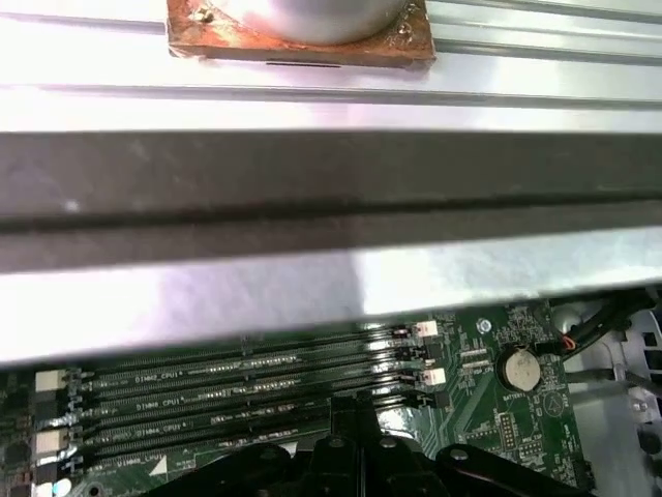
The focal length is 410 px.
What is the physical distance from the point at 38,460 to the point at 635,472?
28.9cm

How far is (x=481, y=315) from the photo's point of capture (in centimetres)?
20.8

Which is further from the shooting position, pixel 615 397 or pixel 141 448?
pixel 615 397

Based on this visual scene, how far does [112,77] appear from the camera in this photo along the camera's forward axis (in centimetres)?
20.7

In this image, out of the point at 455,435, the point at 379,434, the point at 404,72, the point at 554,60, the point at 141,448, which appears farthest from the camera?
the point at 554,60

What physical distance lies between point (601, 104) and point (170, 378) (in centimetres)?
32.6

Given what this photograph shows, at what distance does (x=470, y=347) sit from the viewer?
203 millimetres

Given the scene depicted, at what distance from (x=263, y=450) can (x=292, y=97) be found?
0.615 feet

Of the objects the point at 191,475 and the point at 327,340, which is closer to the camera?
the point at 191,475

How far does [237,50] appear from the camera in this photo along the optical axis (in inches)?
8.75

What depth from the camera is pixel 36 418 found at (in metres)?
0.139

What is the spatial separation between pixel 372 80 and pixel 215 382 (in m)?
0.191

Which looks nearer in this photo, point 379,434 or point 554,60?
point 379,434

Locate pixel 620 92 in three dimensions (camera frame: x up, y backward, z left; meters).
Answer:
(0.116, -0.295, -0.211)

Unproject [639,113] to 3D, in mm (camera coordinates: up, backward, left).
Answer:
(101, -294, -225)

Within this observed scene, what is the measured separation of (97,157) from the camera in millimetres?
33

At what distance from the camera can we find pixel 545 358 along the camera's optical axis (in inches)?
8.37

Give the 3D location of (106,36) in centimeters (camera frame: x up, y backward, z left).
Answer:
(11.3, -21.2, 11.7)

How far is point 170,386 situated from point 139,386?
1.2cm

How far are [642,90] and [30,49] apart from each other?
1.287 feet

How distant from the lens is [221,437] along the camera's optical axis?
166mm

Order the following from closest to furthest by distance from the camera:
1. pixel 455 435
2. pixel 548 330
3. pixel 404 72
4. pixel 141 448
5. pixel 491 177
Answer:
pixel 491 177 < pixel 141 448 < pixel 455 435 < pixel 548 330 < pixel 404 72

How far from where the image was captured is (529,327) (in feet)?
0.702
